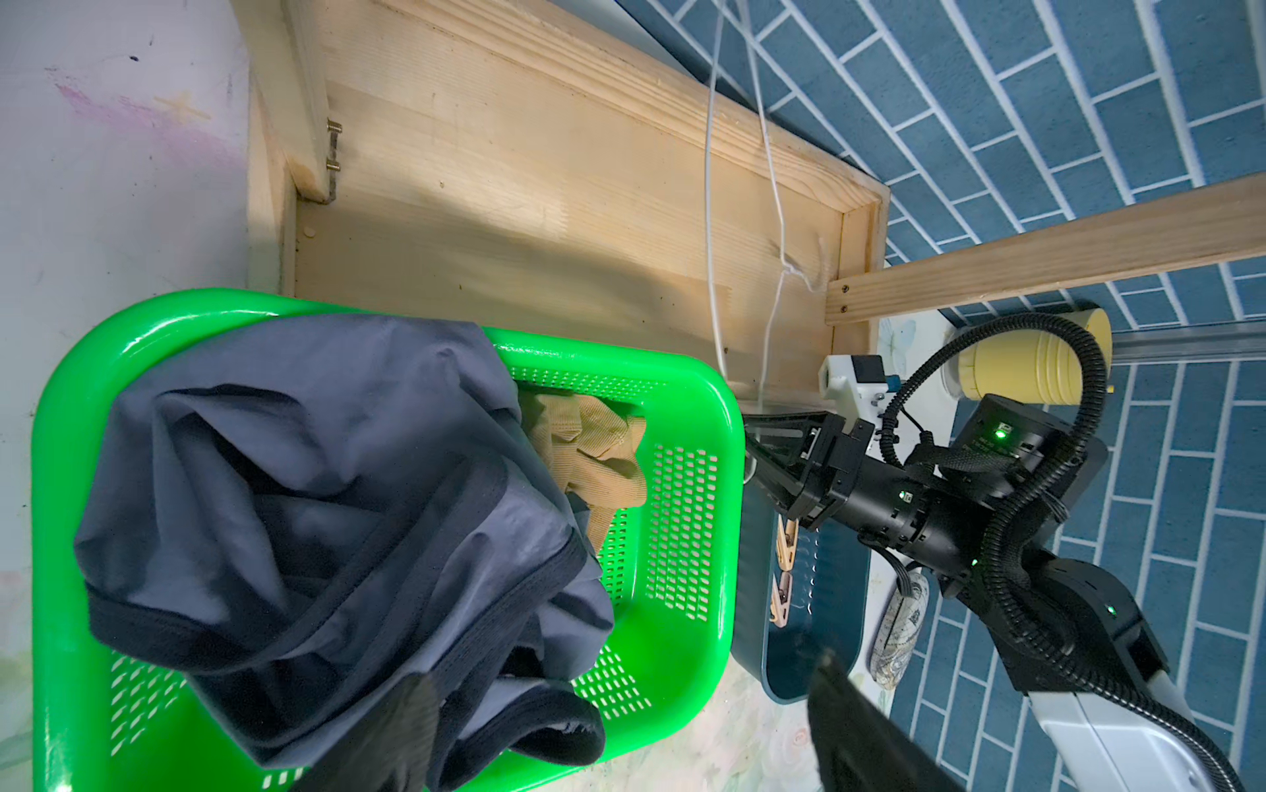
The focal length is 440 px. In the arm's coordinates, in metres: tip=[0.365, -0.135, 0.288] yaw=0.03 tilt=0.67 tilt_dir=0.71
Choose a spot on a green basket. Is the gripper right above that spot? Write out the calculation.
Green basket: at (125, 730)
Going straight down, the gripper lands at: (476, 527)
Gap right in the picture ≈ -0.142 m
Gap up in the picture ≈ -0.086 m
Picture right, in the arm's axes = (cos(yaw), sin(yaw)) = (cos(0.03), sin(0.03)) = (1.000, 0.030)
Picture up, in the arm's axes = (-sin(yaw), cos(yaw)) = (-0.030, 1.000)
Move = gap right × picture right + gap up × picture up = -0.142 × (1.000, 0.030) + (-0.086) × (-0.030, 1.000) = (-0.139, -0.090) m
Goal = tip + move = (0.365, -0.135) + (-0.139, -0.090) = (0.226, -0.225) m
Distance to move = √((-0.139)² + (-0.090)²) = 0.166 m
Lined up (within 0.02 m)? 0.166 ≥ 0.02, so no
